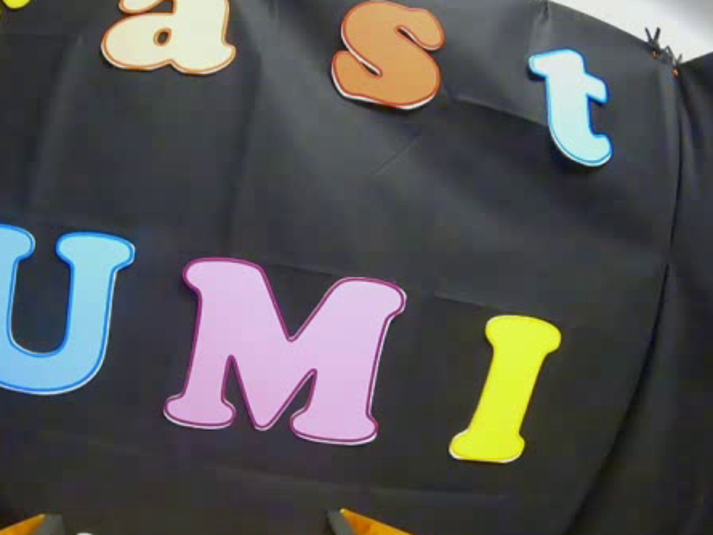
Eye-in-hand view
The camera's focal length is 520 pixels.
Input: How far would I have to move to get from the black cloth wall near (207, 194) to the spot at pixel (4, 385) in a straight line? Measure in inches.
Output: 20.2 inches
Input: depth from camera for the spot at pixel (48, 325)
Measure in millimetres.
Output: I'd say 743 millimetres.
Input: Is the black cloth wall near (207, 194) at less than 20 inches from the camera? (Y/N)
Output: N
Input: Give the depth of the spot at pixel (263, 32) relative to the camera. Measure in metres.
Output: 0.856 metres or so.
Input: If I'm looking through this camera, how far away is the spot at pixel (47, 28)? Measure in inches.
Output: Roughly 30.7 inches.
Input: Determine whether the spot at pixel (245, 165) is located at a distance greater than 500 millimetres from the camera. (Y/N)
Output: Y
